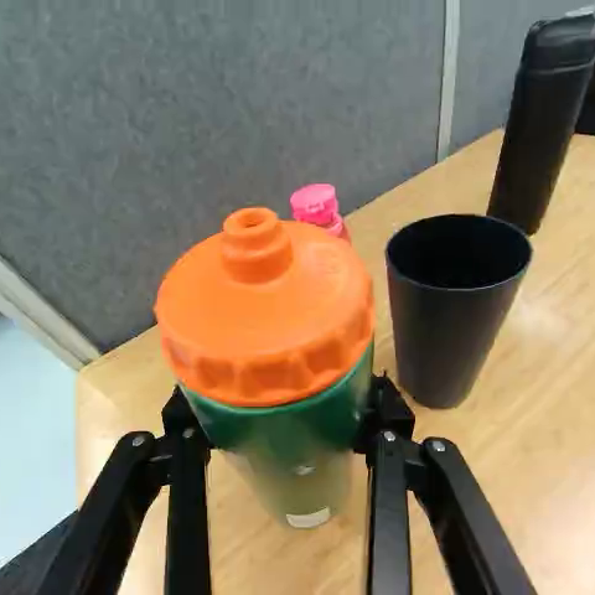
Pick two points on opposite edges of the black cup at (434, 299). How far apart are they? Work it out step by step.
Actual span: about 8.4 cm
Opposite edges: (388, 279), (499, 329)
Span in the image = sqrt((499 - 388)^2 + (329 - 279)^2) = 122 px
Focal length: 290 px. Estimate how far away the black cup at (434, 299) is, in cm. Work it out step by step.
Distance from the camera = focal length * actual span / span in the image = 290 * 8.4 / 122 = 20.0 cm
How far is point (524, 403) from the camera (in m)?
0.273
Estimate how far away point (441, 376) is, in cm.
24.4
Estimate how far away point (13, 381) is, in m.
1.632
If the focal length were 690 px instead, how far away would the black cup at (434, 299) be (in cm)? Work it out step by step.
Distance from the camera = focal length * actual span / span in the image = 690 * 8.4 / 122 = 47.5 cm
